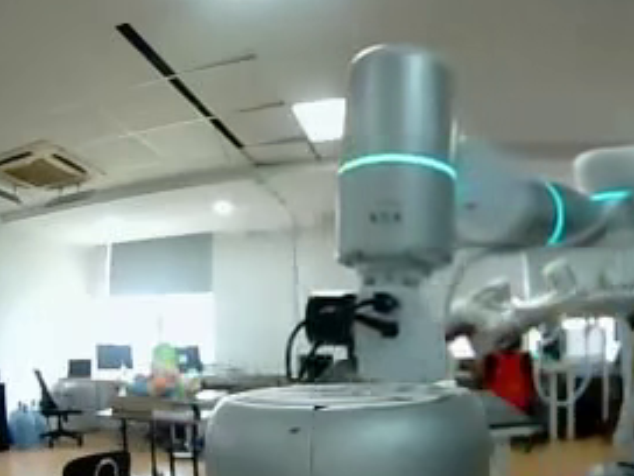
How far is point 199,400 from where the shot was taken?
7.734 ft

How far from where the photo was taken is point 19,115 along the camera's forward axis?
2.957 meters

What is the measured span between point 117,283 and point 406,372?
18.707ft

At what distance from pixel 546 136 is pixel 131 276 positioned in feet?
15.036

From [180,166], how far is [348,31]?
229.3 centimetres

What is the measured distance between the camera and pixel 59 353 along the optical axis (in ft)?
17.314

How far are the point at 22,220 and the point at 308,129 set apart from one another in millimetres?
3424

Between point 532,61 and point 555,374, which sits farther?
point 555,374

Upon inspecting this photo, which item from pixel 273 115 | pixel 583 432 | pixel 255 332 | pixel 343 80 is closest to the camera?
pixel 343 80

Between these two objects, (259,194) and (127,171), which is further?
(259,194)

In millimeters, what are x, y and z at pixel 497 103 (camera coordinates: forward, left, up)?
(3248, -1248, 979)

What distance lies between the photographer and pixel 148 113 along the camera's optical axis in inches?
128.67

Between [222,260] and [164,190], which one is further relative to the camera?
[222,260]

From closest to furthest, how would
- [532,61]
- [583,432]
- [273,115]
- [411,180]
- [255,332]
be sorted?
[411,180], [532,61], [273,115], [583,432], [255,332]

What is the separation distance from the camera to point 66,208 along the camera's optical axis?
4639mm

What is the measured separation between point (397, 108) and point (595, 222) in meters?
0.427

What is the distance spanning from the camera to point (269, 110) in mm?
3390

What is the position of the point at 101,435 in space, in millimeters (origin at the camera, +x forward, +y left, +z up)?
(4950, 2524, -2158)

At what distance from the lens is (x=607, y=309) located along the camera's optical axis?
171.8 centimetres

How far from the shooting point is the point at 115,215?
506.1cm

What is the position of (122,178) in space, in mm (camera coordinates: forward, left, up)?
(4436, 1851, 600)

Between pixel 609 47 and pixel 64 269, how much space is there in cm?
594.3

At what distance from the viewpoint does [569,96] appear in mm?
3019
